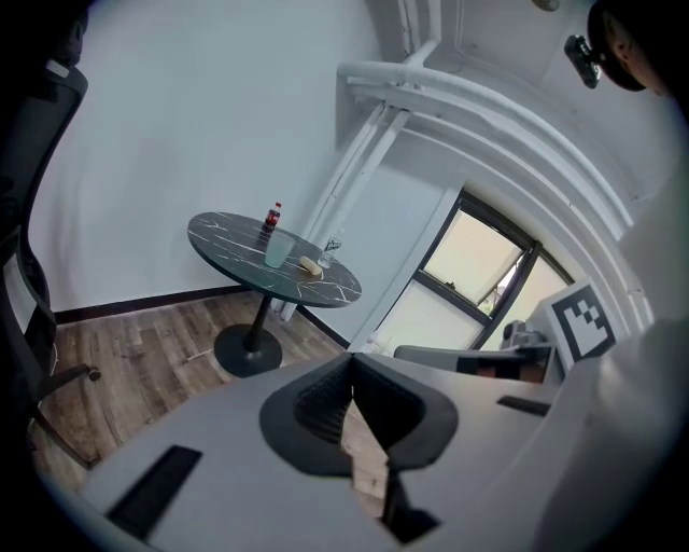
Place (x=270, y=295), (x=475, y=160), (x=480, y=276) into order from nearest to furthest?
1. (x=270, y=295)
2. (x=475, y=160)
3. (x=480, y=276)

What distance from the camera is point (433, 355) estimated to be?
0.10m

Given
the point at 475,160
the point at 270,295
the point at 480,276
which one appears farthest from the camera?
the point at 480,276

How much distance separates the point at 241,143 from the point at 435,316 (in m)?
1.95

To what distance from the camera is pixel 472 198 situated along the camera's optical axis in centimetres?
114.7

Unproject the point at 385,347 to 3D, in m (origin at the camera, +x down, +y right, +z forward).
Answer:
(0.734, 0.402, 1.541)

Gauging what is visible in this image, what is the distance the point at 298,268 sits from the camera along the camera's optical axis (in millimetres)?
579

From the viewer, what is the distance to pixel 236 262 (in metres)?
0.38

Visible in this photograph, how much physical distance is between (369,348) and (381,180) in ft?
4.76

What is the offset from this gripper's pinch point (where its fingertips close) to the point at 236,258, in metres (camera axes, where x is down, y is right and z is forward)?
(-0.101, -0.313, 0.290)

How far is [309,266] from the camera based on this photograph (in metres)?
0.60

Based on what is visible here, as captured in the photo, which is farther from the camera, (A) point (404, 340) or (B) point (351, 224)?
(A) point (404, 340)

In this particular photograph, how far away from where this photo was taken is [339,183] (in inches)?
43.05

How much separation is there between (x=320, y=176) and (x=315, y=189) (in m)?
0.13

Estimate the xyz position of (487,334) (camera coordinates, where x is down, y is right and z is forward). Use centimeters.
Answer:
(54.4, 128.8, 116.1)

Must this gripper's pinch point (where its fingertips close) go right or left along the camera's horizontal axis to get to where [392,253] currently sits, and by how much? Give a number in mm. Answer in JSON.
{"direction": "right", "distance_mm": 345}

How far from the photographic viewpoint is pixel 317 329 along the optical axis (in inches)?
58.20

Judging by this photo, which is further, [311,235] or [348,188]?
[311,235]

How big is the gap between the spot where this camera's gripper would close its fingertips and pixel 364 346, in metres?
1.42

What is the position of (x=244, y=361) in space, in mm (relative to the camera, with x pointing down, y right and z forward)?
(503, -588, 790)

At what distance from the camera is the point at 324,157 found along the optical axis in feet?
4.11

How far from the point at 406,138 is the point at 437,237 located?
880 millimetres

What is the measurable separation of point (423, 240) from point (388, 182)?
1.749 feet

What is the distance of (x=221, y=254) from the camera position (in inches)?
14.58

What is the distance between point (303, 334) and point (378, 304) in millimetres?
686

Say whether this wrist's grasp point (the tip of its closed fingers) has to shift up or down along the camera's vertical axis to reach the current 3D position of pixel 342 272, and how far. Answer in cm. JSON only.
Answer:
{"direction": "up", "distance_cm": 7.0}
